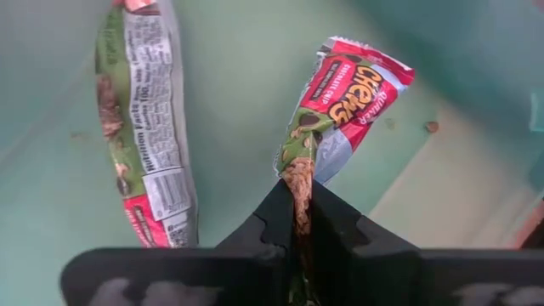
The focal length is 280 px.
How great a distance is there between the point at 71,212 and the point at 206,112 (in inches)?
3.29

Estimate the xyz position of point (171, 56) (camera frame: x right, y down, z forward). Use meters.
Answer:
(-0.042, -0.041, 0.118)

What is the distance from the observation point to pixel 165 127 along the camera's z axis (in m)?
0.12

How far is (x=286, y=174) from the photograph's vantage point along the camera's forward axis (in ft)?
0.30

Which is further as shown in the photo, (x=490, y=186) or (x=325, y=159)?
(x=490, y=186)

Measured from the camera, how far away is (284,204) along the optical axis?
0.08m

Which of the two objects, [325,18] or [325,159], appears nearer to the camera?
[325,159]

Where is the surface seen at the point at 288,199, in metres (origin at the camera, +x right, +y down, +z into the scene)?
(0.006, 0.014, 0.086)

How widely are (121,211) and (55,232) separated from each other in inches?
1.28

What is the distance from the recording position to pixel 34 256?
0.443 ft

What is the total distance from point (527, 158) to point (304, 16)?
16.3 cm

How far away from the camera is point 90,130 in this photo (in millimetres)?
136

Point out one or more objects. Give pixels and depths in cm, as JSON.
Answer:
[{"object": "red-and-green granola bar", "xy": [345, 97], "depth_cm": 10.1}]

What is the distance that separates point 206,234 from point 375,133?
0.365ft

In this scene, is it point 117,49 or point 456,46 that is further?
point 456,46

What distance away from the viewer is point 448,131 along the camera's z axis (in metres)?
0.17

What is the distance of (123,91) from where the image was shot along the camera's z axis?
0.357 ft

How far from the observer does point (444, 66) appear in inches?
5.69
